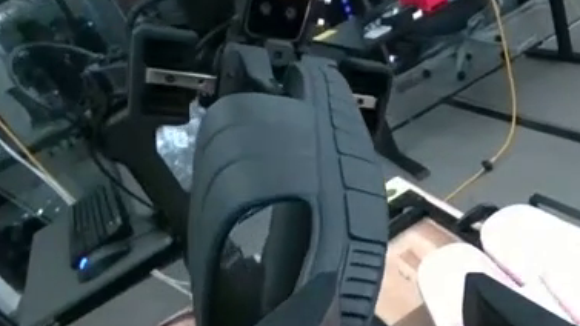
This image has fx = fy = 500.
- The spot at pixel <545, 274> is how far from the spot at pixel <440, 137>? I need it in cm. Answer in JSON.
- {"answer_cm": 282.4}
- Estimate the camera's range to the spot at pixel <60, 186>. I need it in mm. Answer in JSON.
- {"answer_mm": 3800}
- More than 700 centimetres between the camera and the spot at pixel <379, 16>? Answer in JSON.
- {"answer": false}
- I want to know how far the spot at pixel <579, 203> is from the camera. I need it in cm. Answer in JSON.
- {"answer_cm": 202.3}
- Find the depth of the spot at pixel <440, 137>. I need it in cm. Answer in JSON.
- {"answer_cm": 309.2}
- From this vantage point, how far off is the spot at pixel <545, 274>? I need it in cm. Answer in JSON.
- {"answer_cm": 38.2}
